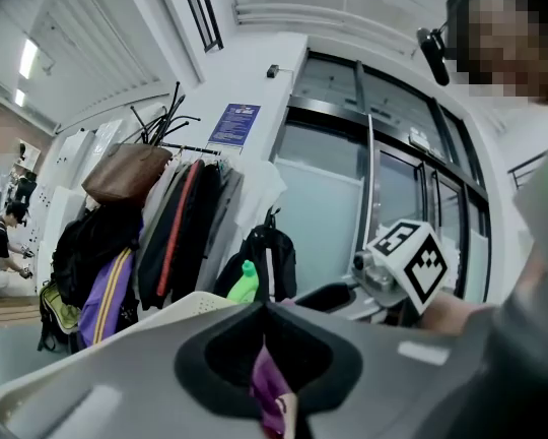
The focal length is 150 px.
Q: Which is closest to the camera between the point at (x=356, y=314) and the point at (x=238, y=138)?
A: the point at (x=356, y=314)
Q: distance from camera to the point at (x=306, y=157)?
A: about 148 cm
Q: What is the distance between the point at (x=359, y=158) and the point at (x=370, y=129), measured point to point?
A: about 35 cm
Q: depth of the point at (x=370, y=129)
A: about 139 cm
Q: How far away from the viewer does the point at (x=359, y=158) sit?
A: about 149 cm
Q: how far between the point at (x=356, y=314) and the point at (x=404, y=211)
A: about 171 cm
